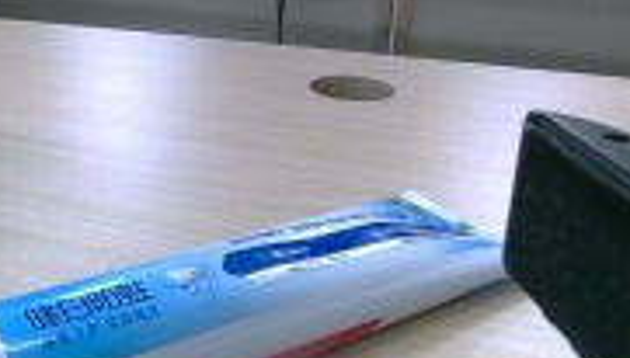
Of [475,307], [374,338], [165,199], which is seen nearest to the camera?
[374,338]

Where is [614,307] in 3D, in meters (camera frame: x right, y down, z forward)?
(0.030, 0.013, 0.088)

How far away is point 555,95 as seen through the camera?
0.465 metres

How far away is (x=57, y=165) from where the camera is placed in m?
0.324

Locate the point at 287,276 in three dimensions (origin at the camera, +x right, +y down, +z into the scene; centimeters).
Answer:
(-0.8, 2.6, 20.9)

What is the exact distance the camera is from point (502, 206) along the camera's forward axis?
1.068 feet

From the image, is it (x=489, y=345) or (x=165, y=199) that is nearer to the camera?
(x=489, y=345)

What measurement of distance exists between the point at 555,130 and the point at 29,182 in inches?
10.12

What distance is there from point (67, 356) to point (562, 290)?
10.8 centimetres

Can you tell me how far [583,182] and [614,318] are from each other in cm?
1.4

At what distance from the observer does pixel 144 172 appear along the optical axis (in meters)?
0.327

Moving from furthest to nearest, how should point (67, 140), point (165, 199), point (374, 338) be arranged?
point (67, 140) > point (165, 199) > point (374, 338)

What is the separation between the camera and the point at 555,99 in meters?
0.461

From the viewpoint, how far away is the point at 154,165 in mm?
333

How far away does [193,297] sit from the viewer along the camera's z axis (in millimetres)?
188

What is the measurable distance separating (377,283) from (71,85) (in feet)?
0.880

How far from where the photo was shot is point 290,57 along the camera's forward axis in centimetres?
50.8

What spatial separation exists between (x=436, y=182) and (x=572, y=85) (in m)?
0.183

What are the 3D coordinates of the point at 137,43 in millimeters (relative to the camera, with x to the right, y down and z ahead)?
(-125, -96, 519)

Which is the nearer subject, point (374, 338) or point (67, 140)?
point (374, 338)

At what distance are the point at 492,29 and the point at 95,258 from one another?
1.327 meters

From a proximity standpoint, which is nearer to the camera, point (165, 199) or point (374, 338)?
point (374, 338)

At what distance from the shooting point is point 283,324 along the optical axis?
0.202 metres
